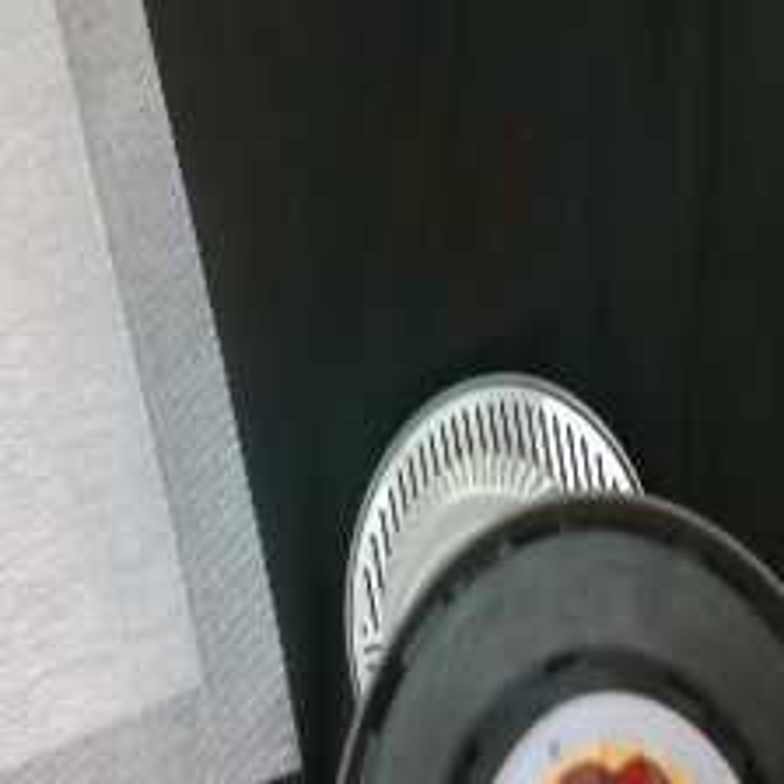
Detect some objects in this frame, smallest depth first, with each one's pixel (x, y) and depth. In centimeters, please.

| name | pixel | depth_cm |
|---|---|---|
| silver slotted metal disc | [477, 453] | 40.0 |
| white cloth placemat | [138, 624] | 43.4 |

